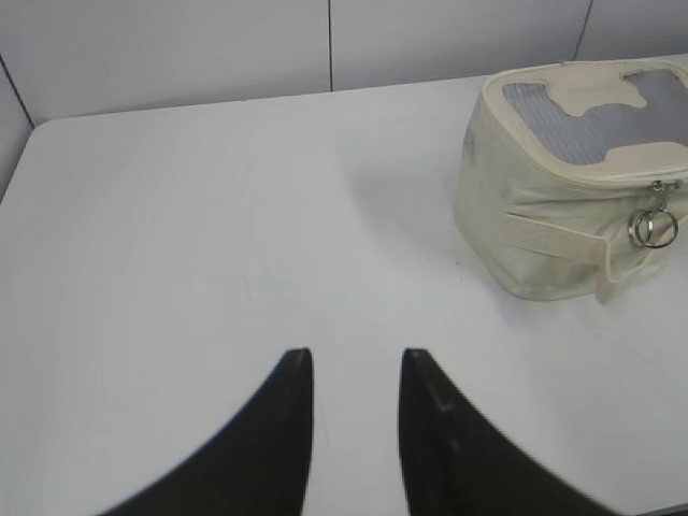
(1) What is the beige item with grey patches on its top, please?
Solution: A soft fabric bag or pouch.
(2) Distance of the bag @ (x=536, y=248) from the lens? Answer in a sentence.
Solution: The photo places the bag @ (x=536, y=248) at a depth of 428mm.
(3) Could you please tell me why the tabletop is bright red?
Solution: The tabletop is actually white, not red.
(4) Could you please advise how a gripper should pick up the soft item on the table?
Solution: Grip a fold of its fabric gently but firmly, and lift slowly since it may change shape.
